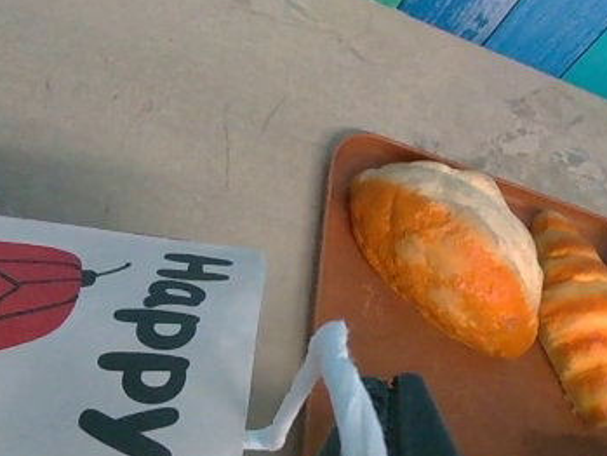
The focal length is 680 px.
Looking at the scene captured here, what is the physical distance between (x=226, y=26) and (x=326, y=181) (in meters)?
0.139

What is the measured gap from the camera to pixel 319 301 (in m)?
0.397

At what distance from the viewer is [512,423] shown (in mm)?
415

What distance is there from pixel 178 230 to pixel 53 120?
9.5 centimetres

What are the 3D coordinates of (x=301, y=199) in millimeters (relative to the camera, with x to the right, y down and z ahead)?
(0, -19, 442)

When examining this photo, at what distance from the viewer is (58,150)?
39.4cm

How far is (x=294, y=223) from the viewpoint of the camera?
1.411ft

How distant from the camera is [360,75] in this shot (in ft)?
1.712

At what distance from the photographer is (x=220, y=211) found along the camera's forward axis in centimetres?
41.4

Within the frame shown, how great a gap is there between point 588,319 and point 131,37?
35.1cm

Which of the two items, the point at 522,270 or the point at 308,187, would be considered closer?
the point at 522,270

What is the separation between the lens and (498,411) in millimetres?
416

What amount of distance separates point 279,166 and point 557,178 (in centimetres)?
25.4

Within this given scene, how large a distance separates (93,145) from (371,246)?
0.571 ft

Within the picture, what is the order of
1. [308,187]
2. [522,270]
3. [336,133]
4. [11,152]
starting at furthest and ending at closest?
1. [336,133]
2. [308,187]
3. [522,270]
4. [11,152]

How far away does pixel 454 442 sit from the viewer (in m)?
0.396

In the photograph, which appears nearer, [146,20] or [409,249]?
[409,249]

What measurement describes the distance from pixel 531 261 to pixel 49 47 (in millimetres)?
324

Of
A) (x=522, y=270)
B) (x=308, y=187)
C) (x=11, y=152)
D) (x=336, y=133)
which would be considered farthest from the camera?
(x=336, y=133)

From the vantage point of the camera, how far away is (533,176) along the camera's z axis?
21.43 inches

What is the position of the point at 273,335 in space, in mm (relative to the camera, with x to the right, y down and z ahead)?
(-15, 59, 389)

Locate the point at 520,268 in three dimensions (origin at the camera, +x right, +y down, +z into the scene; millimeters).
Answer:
(133, 25, 407)

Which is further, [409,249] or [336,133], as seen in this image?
[336,133]
